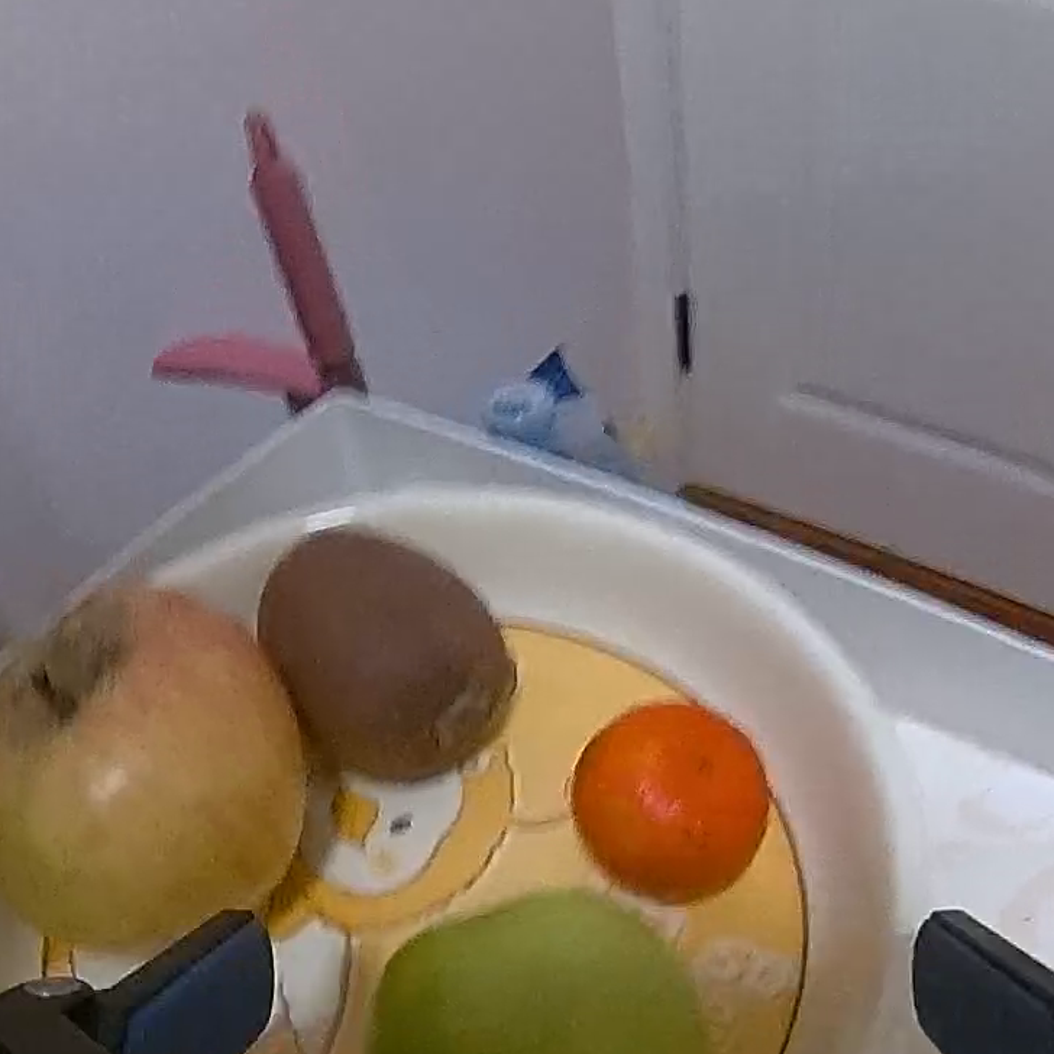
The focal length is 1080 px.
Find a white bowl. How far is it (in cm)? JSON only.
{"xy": [598, 572], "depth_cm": 25.5}
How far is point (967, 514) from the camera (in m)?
1.258
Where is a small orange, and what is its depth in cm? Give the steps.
Position in the image: (671, 801)
Endpoints: (601, 730), (743, 871)
Span in pixels = √((743 - 601)² + (871 - 730)²) = 200 px
Actual span ≈ 3.8 cm
Depth = focal length · actual span / span in pixels = 1080 · 3.8 / 200 = 20.5 cm
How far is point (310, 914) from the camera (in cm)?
22.0
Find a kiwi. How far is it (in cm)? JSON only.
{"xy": [397, 671], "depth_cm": 22.2}
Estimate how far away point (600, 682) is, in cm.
25.5
